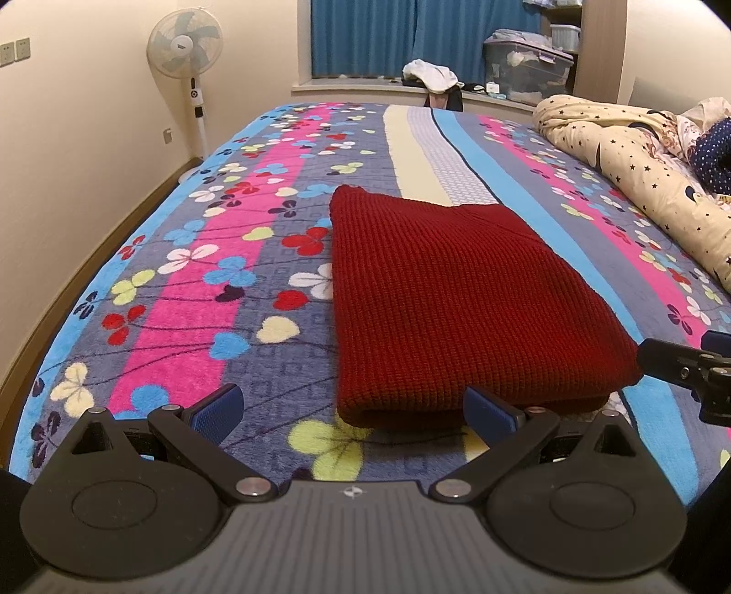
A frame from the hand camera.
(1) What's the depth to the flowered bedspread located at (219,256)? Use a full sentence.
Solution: The flowered bedspread located at (219,256) sits 42.6 cm from the camera.
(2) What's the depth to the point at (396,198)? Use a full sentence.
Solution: The point at (396,198) sits 41.5 cm from the camera.
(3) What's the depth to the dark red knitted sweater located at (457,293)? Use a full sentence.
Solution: The dark red knitted sweater located at (457,293) sits 25.5 cm from the camera.
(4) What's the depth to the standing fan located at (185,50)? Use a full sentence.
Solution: The standing fan located at (185,50) sits 127.7 cm from the camera.
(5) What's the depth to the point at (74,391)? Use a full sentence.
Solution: The point at (74,391) sits 24.8 cm from the camera.
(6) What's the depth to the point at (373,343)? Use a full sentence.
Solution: The point at (373,343) sits 24.0 cm from the camera.
